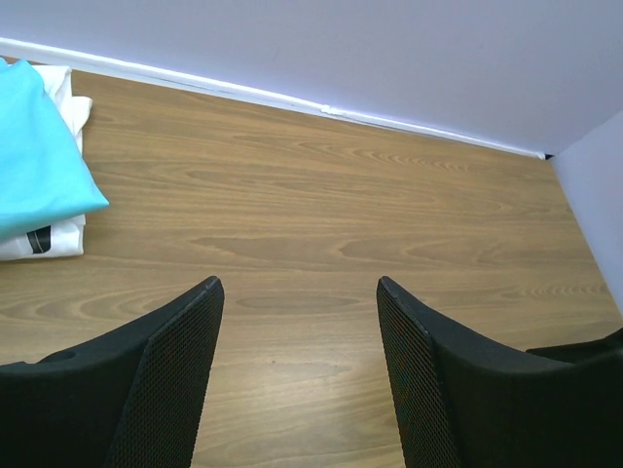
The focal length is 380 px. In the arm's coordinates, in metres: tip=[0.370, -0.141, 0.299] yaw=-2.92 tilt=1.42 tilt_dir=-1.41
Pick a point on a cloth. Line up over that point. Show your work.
Cloth: pixel (49, 187)
Spot straight below the gripper: (200, 390)
Error right in the picture ≈ -0.163 m
Error up in the picture ≈ 0.146 m
Picture right, in the arm's axes = (cos(yaw), sin(yaw)) = (cos(-2.92), sin(-2.92)) = (-0.976, -0.220)
Picture up, in the arm's axes = (-sin(yaw), cos(yaw)) = (0.220, -0.976)
Move = error right × picture right + error up × picture up = -0.163 × (-0.976, -0.220) + 0.146 × (0.220, -0.976) = (0.191, -0.107) m
New position = tip + move = (0.370, -0.141) + (0.191, -0.107) = (0.561, -0.248) m
Length of the move = √(0.191² + (-0.107)²) = 0.219 m
Already lined up (within 0.02 m)? 0.219 ≥ 0.02, so no
